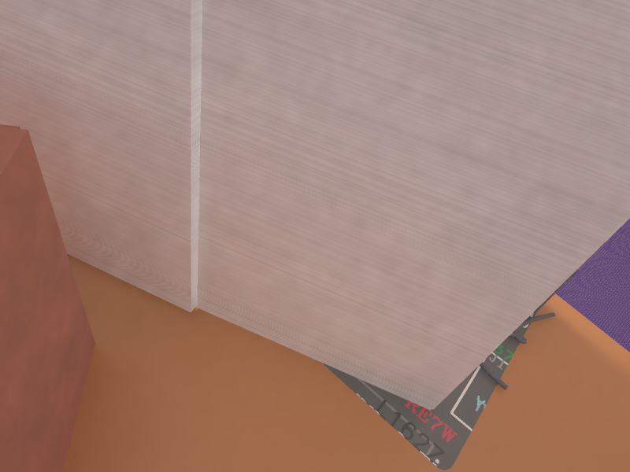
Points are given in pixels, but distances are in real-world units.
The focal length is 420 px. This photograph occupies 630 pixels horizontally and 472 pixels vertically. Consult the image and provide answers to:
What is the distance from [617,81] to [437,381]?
1.113 feet

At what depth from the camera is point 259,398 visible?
47.1cm

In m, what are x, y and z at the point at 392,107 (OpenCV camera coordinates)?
(0.052, -0.087, 0.283)

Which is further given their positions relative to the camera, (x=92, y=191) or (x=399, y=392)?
(x=399, y=392)

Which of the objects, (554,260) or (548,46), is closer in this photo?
(548,46)

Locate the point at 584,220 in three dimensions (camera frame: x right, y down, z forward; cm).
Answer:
(18.5, -1.1, 28.8)

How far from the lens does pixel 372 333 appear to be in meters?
0.446

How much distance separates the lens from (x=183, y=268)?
1.534 feet

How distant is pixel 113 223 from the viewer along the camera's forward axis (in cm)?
46.2

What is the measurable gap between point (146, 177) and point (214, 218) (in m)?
0.073

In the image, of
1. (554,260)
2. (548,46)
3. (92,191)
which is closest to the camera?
(548,46)

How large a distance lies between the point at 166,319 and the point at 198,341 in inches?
1.95

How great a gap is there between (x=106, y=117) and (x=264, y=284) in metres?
0.220

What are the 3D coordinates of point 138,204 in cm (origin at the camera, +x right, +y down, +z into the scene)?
(-17.9, -3.2, 42.5)

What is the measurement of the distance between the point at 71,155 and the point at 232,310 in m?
0.240

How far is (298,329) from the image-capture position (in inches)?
19.22

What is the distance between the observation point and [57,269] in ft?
1.132

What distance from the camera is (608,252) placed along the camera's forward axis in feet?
7.888

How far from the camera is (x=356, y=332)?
17.90 inches

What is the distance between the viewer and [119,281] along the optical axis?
53.7cm

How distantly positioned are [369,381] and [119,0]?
0.451 meters

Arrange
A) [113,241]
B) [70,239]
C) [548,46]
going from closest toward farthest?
[548,46], [113,241], [70,239]

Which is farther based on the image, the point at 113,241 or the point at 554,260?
the point at 113,241
